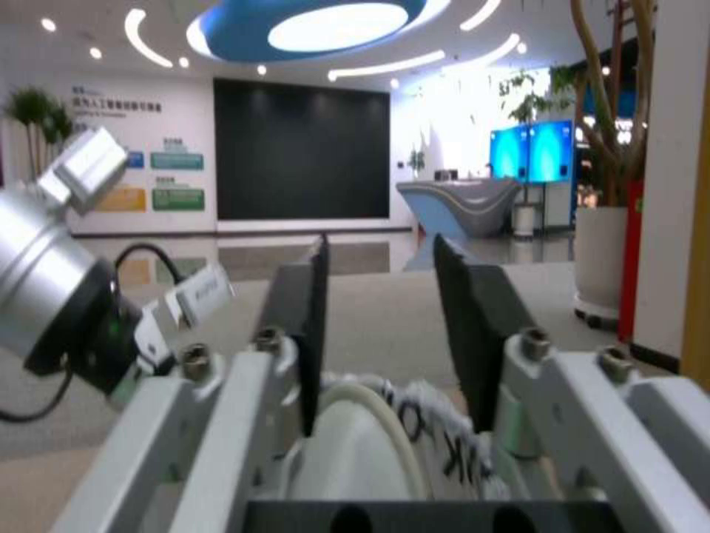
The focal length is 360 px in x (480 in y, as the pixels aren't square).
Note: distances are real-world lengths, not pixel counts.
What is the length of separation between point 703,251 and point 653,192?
0.789 meters

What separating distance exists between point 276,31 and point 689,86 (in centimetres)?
489.3

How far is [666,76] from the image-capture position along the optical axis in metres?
1.286

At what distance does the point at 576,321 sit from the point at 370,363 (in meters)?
1.131

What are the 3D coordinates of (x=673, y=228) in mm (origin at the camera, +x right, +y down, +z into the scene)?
(1169, -103, 1287)

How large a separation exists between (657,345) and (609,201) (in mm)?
666

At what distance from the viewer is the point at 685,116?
4.066 ft

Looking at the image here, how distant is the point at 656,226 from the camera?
1.342m

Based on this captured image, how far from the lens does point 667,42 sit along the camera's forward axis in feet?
4.201

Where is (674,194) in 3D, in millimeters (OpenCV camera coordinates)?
(1167, -196, 1283)

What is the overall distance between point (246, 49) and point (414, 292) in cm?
409.9

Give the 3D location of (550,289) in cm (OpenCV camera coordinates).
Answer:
(134.8, 12.1, 243.3)

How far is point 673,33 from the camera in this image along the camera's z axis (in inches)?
49.64

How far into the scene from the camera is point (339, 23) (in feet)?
16.019

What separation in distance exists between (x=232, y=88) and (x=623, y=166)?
5.684 meters

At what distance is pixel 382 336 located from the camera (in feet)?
5.564

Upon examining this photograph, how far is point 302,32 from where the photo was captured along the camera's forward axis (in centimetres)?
505.3

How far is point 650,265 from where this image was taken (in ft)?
4.483
